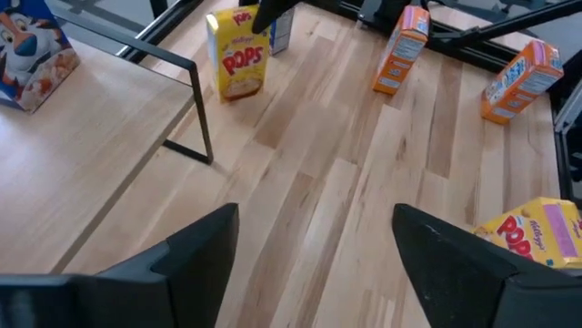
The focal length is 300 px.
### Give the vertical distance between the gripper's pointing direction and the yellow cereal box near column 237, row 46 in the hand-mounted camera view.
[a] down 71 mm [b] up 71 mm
b

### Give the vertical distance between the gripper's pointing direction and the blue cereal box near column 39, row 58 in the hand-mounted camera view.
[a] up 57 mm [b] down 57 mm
a

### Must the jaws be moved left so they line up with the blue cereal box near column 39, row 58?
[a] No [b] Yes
b

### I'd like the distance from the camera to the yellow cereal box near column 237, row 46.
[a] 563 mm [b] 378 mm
b

